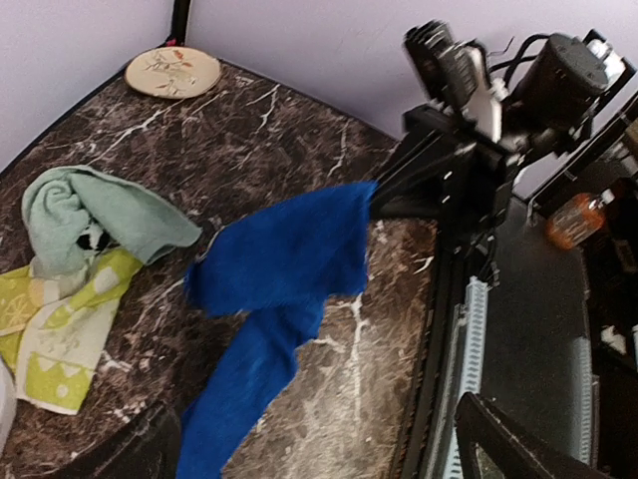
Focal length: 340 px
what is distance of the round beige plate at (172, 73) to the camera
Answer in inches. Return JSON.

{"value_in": 23.9}

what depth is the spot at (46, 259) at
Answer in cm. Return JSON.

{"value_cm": 30.5}

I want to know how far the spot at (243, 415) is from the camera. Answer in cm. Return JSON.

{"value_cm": 33.3}

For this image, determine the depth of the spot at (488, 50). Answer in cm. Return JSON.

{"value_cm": 55.4}

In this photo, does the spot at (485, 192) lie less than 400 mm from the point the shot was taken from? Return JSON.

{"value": true}

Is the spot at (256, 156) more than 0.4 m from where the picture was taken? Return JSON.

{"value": true}

